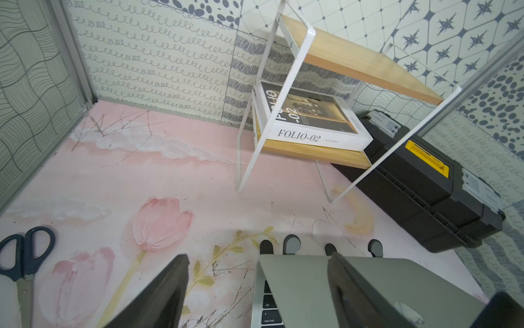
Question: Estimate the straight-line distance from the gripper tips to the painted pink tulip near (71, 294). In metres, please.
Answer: 0.362 metres

